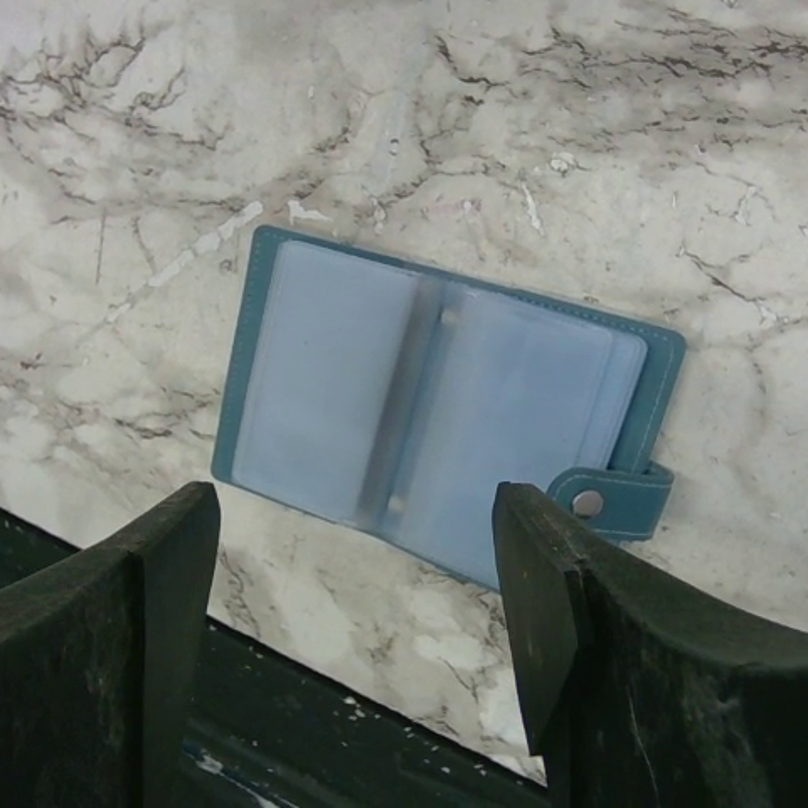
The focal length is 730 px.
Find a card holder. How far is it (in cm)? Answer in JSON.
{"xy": [428, 386], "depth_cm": 25.7}
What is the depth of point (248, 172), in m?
0.286
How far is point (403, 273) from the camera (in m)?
0.253
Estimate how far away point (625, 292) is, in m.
0.240
